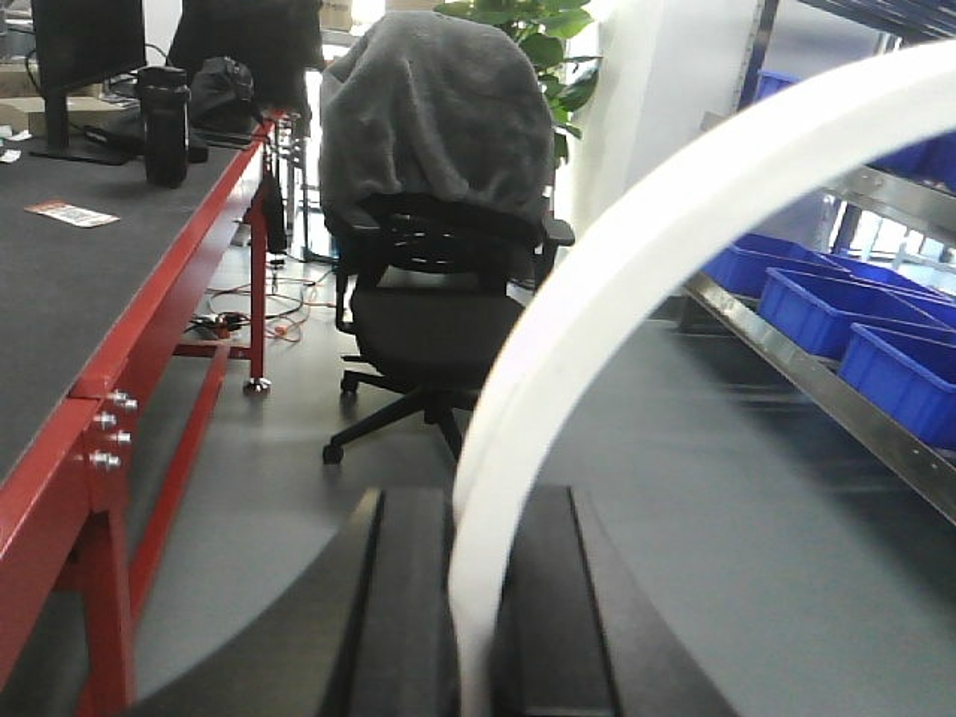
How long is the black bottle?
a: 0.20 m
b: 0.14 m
a

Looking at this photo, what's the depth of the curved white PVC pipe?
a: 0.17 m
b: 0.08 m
b

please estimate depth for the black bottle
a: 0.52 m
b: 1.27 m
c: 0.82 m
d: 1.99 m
b

